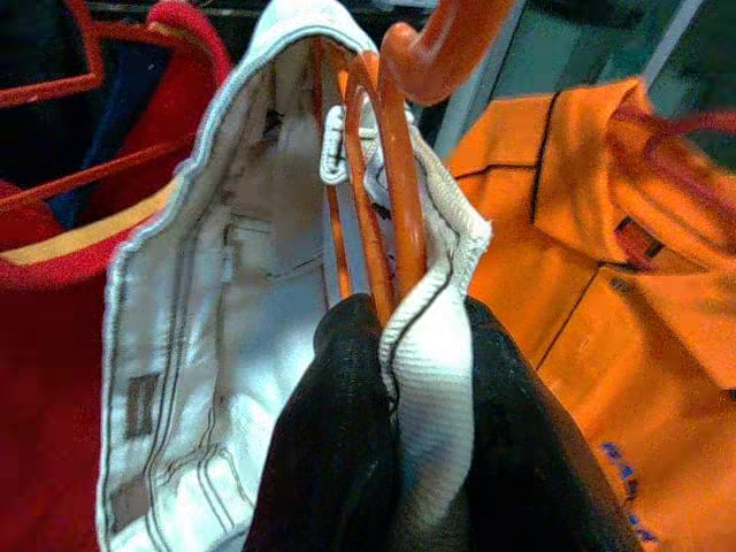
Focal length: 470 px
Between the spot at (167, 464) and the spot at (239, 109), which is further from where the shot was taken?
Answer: The spot at (167, 464)
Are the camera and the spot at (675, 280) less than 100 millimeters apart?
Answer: No
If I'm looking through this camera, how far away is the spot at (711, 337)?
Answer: 241 millimeters
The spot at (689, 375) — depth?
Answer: 260 millimeters
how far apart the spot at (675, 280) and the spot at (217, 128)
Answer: 254 millimeters
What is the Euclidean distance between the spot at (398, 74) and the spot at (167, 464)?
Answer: 177 millimeters
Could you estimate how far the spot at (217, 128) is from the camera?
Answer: 113 millimeters
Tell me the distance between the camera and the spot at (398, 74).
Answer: 63 millimeters
